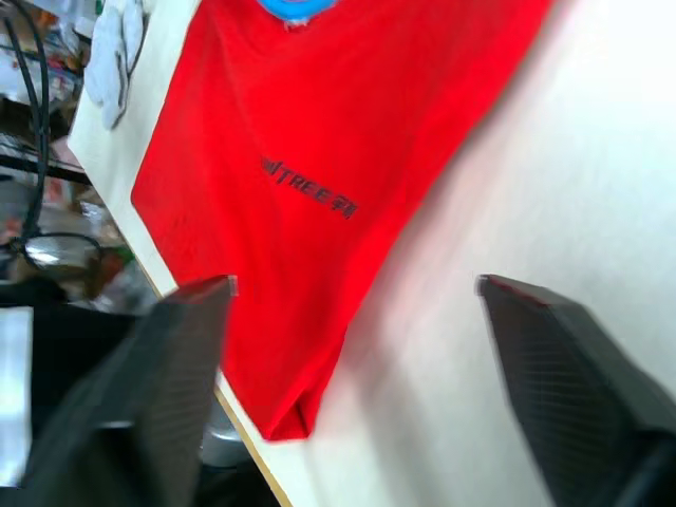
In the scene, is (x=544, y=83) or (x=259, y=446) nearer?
(x=544, y=83)

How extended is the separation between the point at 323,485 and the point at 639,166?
0.478 ft

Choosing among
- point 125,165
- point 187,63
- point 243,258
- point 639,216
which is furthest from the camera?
point 125,165

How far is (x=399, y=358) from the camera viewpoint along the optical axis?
5.35 inches

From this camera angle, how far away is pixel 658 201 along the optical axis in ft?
0.304

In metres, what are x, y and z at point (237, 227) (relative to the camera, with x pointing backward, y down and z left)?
(-0.212, -0.012, 0.051)

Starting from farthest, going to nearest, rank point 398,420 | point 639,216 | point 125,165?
point 125,165 → point 398,420 → point 639,216

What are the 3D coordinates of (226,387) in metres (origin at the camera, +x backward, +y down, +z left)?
(-0.199, 0.066, 0.054)

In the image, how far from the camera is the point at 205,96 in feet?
0.854

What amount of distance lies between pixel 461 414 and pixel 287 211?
0.103 meters

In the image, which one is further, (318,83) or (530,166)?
(318,83)

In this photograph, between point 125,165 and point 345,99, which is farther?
point 125,165

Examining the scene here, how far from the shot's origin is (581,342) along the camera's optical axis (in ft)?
0.216

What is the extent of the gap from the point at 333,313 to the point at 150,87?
1.139 ft

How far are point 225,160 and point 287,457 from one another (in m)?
0.155

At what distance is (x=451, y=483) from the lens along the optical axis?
4.60 inches

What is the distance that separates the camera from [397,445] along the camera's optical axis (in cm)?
13.3

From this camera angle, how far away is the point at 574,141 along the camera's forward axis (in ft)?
0.353

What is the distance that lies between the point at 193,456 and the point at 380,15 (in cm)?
15.9

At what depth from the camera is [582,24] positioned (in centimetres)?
10.9

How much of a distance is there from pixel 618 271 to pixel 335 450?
11.2 centimetres

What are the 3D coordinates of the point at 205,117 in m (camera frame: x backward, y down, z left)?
(-0.255, -0.083, 0.082)

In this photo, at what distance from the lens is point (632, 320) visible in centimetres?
9.0
